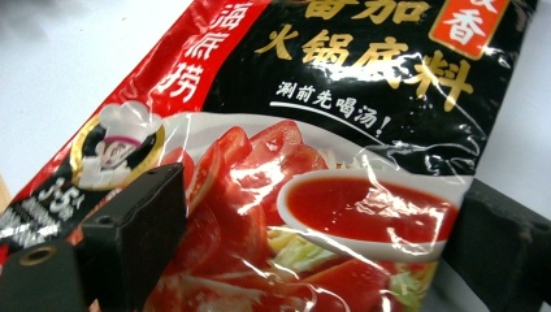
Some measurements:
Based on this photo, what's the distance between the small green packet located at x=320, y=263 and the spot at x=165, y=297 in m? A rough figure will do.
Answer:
no small green packet in view
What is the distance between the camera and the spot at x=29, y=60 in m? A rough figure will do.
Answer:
0.21
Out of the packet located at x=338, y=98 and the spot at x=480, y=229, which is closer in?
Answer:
spot at x=480, y=229
